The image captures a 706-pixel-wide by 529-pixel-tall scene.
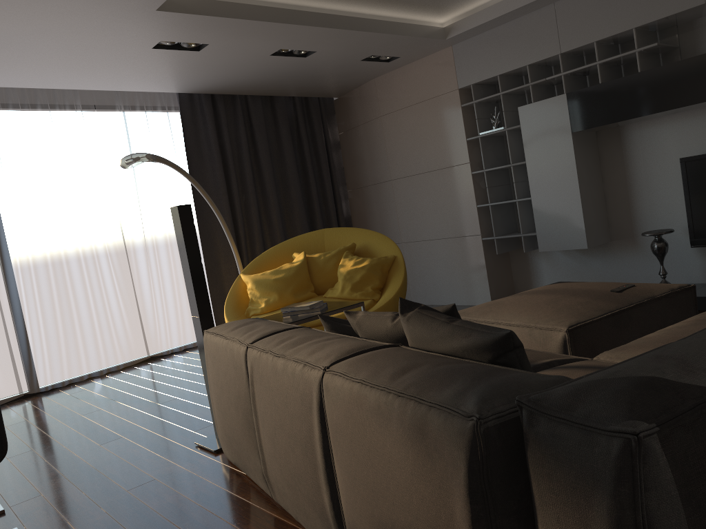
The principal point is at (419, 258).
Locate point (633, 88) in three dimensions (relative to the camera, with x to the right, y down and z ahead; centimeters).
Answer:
(159, -127, 451)

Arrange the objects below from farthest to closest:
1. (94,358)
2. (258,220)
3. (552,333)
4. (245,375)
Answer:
(258,220) > (94,358) > (552,333) > (245,375)

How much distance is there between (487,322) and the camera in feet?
11.1

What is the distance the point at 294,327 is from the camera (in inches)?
94.5

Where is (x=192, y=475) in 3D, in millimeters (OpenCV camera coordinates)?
(-1061, 1015, 2833)

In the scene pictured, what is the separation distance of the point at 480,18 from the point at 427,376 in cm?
441

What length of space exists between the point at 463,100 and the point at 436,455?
16.2 feet

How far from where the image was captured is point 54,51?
4.12 meters

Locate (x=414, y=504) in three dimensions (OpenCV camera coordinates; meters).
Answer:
(-0.01, 0.54, 1.33)

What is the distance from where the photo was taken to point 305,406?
1818 mm

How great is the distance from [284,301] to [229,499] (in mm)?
2427

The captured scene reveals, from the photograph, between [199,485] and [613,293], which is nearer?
[199,485]

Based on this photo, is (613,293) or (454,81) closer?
(613,293)

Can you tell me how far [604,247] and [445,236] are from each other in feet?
5.30

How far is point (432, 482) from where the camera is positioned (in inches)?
49.5

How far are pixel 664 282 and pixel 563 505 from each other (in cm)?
403

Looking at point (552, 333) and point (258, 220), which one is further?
point (258, 220)

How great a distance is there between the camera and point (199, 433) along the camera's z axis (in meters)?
3.44

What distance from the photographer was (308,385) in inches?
70.5

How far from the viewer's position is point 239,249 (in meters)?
6.38

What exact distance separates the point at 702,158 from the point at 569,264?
1561mm

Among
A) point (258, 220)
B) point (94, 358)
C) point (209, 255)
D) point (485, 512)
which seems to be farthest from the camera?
point (258, 220)

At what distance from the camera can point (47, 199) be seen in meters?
5.33
